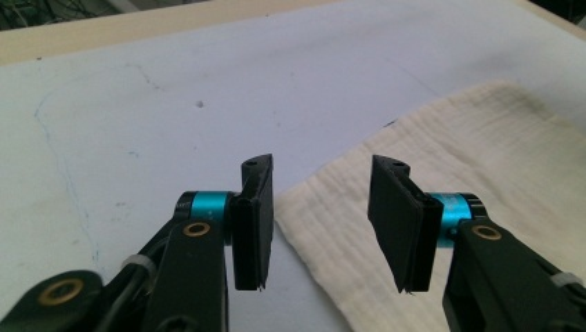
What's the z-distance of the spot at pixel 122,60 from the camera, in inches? 9.2 in
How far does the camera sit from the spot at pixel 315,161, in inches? 8.0 in
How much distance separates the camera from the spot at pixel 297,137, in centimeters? 21.4 cm
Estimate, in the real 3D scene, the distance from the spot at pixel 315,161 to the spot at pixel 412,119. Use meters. 0.101 m
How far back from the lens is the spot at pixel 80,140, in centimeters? 18.3 cm
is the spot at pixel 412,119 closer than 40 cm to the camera Yep
